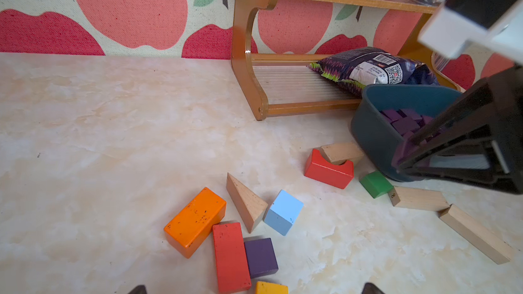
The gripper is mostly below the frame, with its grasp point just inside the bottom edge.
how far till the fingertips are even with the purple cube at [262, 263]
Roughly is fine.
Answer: That'd be 8 cm.
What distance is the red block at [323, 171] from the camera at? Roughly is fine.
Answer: Close to 28 cm.
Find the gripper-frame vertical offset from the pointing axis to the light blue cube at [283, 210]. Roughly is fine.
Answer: Move the gripper 5 cm down.
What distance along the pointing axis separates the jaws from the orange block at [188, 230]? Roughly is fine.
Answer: Something like 9 cm.
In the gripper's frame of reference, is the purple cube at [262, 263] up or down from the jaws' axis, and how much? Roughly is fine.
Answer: The gripper's vertical error to the purple cube at [262, 263], expressed in its own frame, is 8 cm down.
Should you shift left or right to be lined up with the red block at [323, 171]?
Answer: Should be right.
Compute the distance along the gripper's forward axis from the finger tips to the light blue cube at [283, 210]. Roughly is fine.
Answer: Around 12 cm forward.
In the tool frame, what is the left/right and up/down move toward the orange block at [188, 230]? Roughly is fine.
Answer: You'd move 6 cm to the left and 4 cm down.
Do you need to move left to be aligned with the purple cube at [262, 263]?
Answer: no
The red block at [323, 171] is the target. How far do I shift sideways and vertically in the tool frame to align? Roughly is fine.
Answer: The alignment correction needed for the red block at [323, 171] in the gripper frame is 10 cm to the right and 4 cm down.
